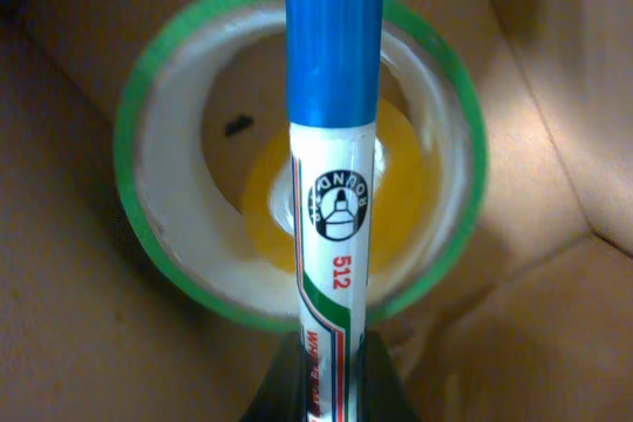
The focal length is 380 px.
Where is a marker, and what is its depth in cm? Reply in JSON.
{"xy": [333, 27], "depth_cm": 5.6}
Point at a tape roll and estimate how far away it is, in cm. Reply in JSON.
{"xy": [138, 133], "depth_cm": 8.9}
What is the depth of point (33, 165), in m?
0.098
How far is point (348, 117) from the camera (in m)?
0.061
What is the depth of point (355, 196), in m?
0.067
